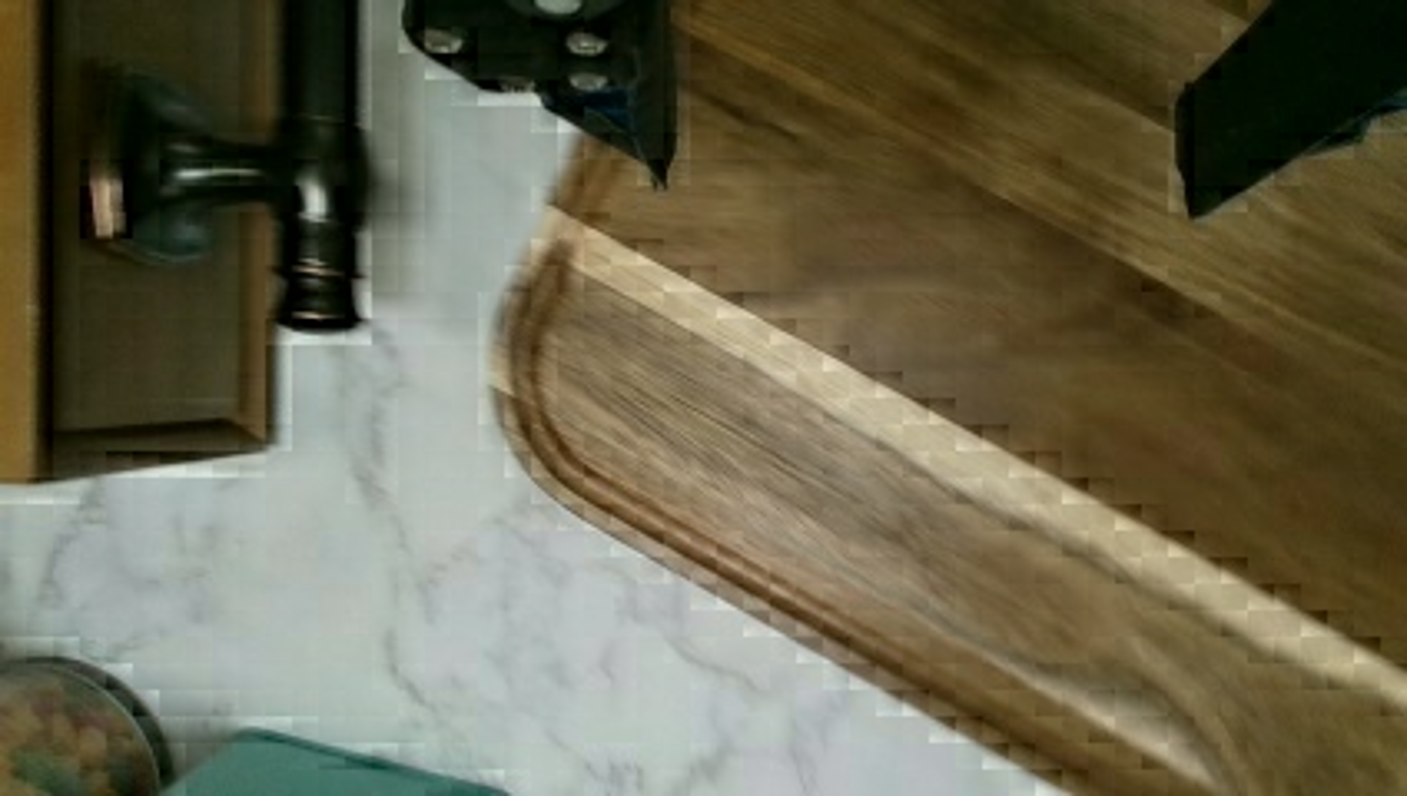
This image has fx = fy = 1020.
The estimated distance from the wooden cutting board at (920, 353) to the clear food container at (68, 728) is 31 centimetres.
